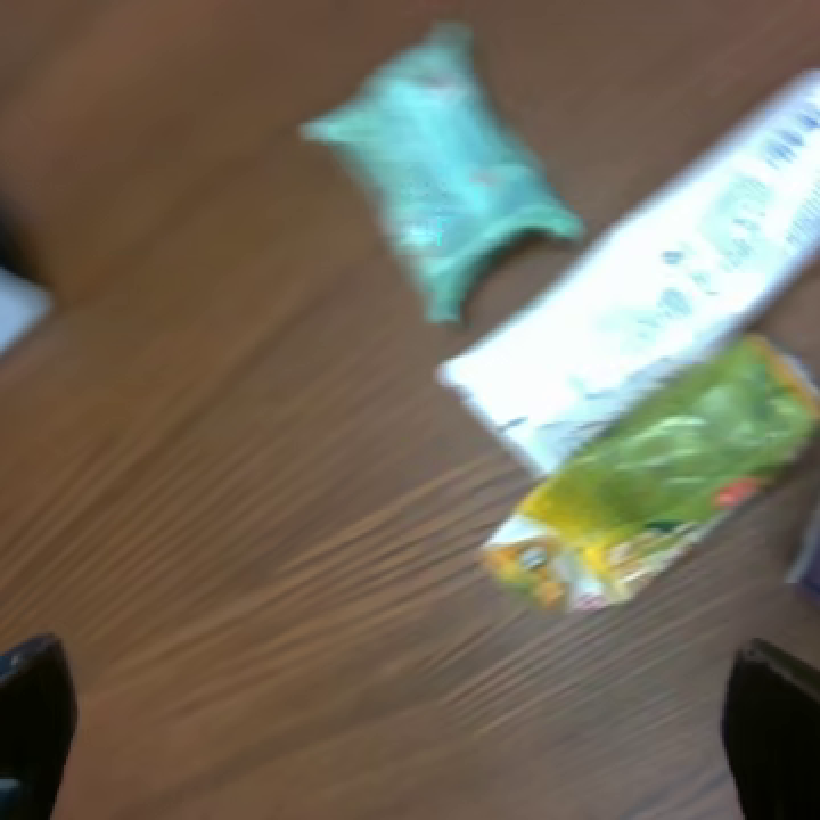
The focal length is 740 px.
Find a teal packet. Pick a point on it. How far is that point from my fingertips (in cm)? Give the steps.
Where the fingertips would meet: pixel (392, 678), depth ~ 9.5 cm
Teal packet: pixel (449, 174), depth ~ 34.2 cm
Ahead = object depth - fingertip depth = 34.2 - 9.5 = 24.7 cm
Right of the fingertips ~ 2.6 cm
Down from the fingertips ~ -14.3 cm
Total distance = sqrt(ahead**2 + right**2 + down**2) = sqrt(24.7**2 + 2.6**2 + (-14.3)**2) = 28.7 cm
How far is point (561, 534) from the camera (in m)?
0.291
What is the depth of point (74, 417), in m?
0.447
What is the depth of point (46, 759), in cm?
8.9
